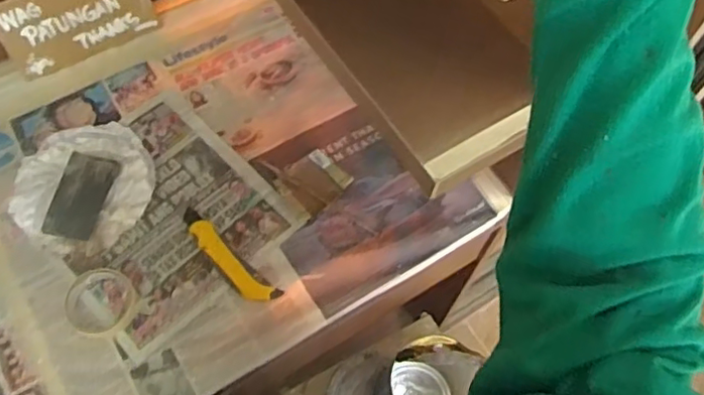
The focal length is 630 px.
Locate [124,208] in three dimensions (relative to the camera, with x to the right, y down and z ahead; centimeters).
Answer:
(-30.0, 1.4, 82.8)

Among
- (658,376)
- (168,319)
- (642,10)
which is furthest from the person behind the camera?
(168,319)

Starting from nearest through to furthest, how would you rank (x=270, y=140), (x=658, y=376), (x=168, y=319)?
(x=658, y=376) → (x=168, y=319) → (x=270, y=140)

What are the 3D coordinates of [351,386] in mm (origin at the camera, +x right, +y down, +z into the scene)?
(-1, 368, 1221)

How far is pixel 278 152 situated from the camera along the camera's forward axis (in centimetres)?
91.3

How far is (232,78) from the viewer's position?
972 millimetres

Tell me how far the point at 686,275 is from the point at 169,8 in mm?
915

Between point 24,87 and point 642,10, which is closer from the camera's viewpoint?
point 642,10

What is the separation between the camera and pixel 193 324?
793mm

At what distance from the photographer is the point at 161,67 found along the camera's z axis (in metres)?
0.969

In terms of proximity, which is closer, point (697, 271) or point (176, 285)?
point (697, 271)

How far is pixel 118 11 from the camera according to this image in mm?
958

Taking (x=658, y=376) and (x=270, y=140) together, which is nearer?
(x=658, y=376)

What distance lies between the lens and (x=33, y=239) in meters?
0.822

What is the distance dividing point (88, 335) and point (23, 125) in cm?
33.2

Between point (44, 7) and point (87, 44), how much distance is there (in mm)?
76

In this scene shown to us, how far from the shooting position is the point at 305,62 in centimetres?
98.5

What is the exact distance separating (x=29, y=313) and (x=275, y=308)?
0.305 meters

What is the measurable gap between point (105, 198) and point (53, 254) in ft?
0.314

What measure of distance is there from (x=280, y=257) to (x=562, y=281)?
57.6 centimetres

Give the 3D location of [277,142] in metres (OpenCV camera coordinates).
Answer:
(-0.108, -0.080, 0.915)

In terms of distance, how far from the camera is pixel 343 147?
92.7 centimetres

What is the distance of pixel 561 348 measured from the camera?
0.304 metres
